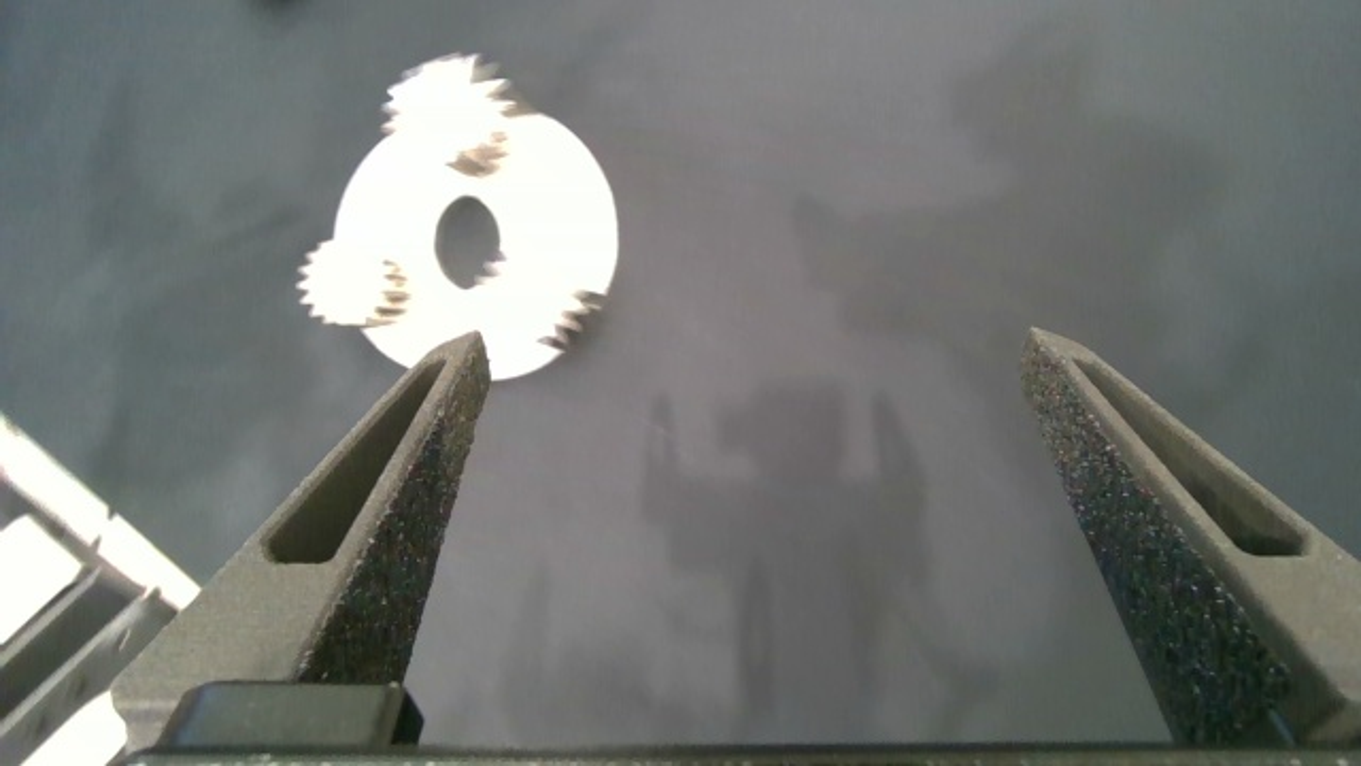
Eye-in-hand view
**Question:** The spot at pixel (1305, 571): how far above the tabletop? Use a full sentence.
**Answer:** The spot at pixel (1305, 571) is 9.7 in above the tabletop.

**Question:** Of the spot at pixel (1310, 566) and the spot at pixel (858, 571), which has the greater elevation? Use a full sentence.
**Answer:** Of the spot at pixel (1310, 566) and the spot at pixel (858, 571), the spot at pixel (1310, 566) is higher.

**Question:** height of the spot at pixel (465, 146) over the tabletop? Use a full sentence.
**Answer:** The spot at pixel (465, 146) is 0.7 in above the tabletop.

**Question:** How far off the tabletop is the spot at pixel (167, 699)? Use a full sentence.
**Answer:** Measured up from the tabletop, the spot at pixel (167, 699) is at 10.8 in.

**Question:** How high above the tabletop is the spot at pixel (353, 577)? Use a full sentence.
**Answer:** Relative to the tabletop, the height of the spot at pixel (353, 577) is 10.2 in.

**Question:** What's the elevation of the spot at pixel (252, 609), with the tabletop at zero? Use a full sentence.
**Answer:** The spot at pixel (252, 609) is 10.5 in above the tabletop.

